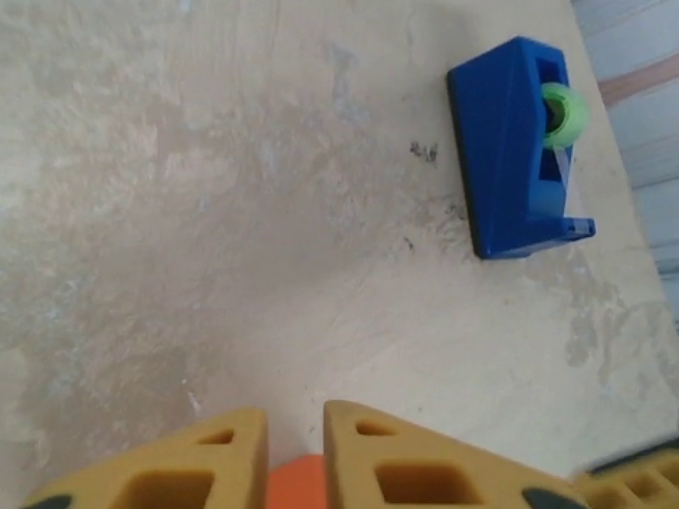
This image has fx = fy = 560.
- Need depth of the point at x=602, y=246 from the camera. Answer in cm. Write numbers in words.
- Fifty-six centimetres
- Need depth of the point at x=78, y=426 from the camera. Answer in cm. Write numbers in words.
- Twenty-three centimetres
- Need depth of the point at x=642, y=322 from the camera. Answer in cm. Write numbers in words.
- Fifty-nine centimetres
